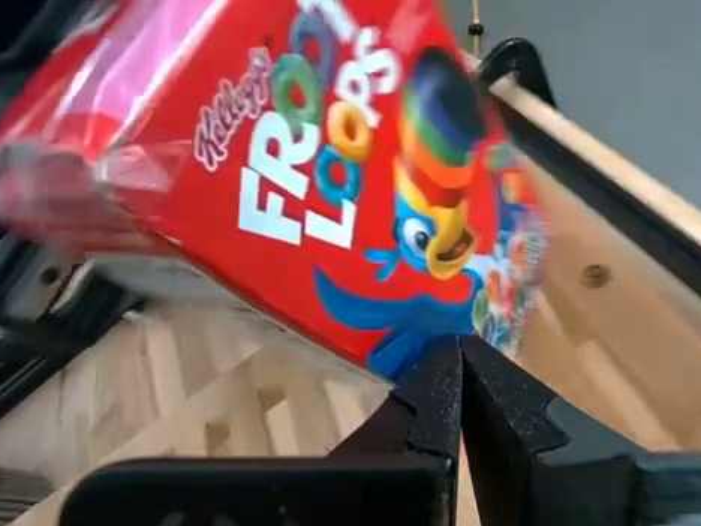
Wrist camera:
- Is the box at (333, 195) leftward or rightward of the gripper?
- Left
